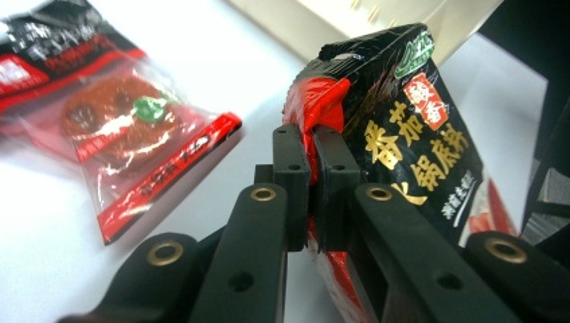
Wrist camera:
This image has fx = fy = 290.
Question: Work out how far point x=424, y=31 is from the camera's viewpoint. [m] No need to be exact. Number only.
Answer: 0.15

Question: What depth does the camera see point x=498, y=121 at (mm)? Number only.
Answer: 309

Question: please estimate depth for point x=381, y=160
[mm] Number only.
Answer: 131

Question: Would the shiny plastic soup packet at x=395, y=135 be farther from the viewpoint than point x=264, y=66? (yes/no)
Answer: no

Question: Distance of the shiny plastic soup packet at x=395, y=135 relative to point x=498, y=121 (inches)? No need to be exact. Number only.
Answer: 10

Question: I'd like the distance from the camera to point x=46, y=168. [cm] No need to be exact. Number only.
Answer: 16

